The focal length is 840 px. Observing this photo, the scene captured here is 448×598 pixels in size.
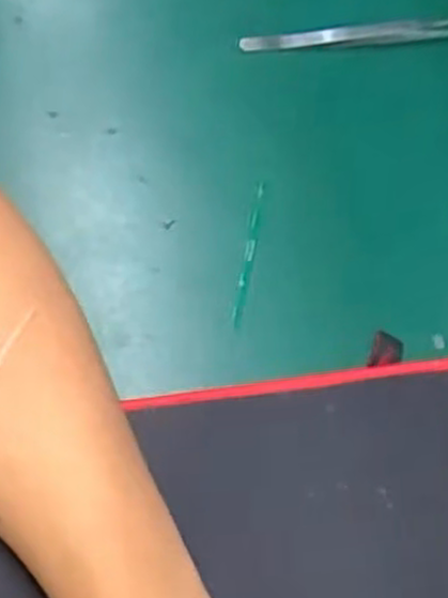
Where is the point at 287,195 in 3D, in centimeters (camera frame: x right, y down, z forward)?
(3.3, -5.4, 45.7)

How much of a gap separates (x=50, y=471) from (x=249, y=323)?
0.464 ft

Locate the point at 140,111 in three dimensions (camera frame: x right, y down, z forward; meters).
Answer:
(-0.045, -0.100, 0.461)

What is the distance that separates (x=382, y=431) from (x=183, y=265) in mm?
128

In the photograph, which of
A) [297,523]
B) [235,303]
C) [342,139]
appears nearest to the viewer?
[297,523]

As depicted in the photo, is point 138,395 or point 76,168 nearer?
point 138,395

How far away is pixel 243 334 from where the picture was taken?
420mm

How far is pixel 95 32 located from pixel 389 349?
9.38 inches

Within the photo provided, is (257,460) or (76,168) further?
(76,168)

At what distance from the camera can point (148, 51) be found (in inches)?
18.83

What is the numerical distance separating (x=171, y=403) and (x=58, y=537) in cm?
10.2

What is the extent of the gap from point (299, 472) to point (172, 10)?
27.4 centimetres

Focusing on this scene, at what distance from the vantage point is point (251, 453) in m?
0.395

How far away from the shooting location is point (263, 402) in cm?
40.5

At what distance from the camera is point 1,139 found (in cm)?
45.6

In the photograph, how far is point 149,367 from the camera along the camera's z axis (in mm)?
409

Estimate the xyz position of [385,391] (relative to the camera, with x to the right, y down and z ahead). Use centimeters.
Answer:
(7.7, 4.5, 41.0)

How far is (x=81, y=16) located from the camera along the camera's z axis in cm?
48.3

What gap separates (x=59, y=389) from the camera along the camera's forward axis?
13.07 inches

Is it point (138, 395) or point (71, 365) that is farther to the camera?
point (138, 395)

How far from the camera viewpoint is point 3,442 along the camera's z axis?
32.0cm

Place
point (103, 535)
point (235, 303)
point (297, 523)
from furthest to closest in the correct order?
point (235, 303) > point (297, 523) > point (103, 535)

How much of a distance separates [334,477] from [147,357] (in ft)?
0.349
